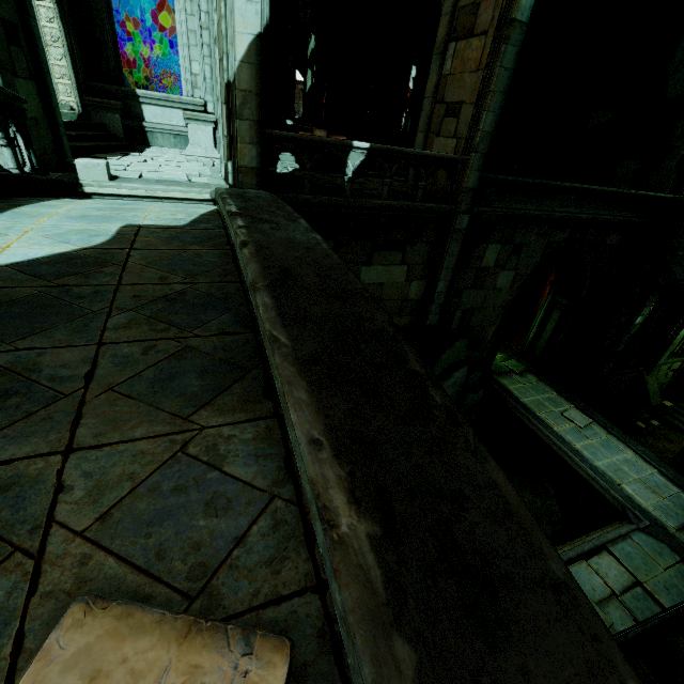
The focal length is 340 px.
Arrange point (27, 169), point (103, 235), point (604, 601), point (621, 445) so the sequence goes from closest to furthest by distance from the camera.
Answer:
1. point (103, 235)
2. point (27, 169)
3. point (604, 601)
4. point (621, 445)

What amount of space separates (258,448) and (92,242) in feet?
9.57

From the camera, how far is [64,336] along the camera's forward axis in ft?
6.74

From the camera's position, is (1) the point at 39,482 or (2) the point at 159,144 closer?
(1) the point at 39,482

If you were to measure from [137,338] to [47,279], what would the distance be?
1086 millimetres

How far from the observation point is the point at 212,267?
3.10 meters

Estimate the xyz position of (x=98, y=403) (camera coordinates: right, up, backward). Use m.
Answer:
(-1.21, -0.31, -1.70)

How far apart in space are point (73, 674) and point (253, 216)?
3.41 meters

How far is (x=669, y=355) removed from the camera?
18844mm

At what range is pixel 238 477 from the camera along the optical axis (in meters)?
1.52

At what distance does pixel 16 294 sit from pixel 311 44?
22.1 m

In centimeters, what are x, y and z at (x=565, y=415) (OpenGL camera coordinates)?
(856, -280, -1308)

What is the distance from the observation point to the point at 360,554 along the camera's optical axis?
3.53 feet

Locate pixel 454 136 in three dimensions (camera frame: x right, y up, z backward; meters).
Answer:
(3.02, 5.51, -9.16)

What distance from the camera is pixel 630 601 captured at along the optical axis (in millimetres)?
7777

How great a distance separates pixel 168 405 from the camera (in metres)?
1.75

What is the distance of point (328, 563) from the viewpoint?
112cm

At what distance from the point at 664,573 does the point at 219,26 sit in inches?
634

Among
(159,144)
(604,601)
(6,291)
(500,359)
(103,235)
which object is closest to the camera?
(6,291)

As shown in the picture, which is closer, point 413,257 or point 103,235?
point 103,235

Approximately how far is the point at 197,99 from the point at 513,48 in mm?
9002

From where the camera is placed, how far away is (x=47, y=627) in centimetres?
106

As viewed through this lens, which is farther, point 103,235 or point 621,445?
point 621,445
